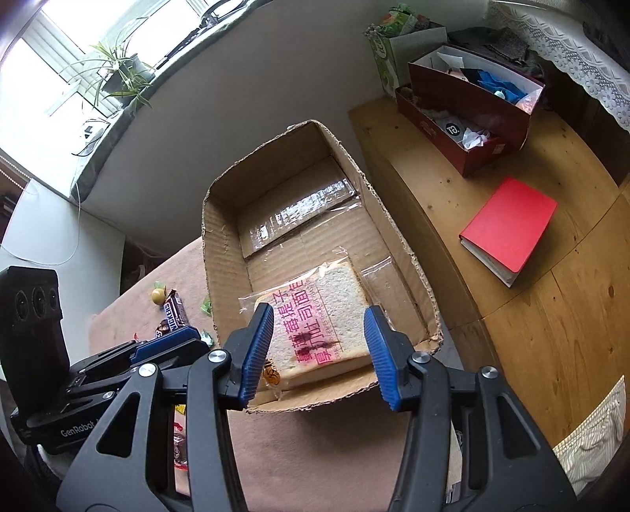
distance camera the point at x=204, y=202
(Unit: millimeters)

about 274 millimeters

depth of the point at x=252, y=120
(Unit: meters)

about 0.637 meters

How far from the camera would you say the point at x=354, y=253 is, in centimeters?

about 24.0 centimeters

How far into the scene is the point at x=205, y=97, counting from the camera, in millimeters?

about 517 millimeters

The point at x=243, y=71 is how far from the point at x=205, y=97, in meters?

about 0.126 meters

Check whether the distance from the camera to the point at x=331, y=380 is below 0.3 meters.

yes

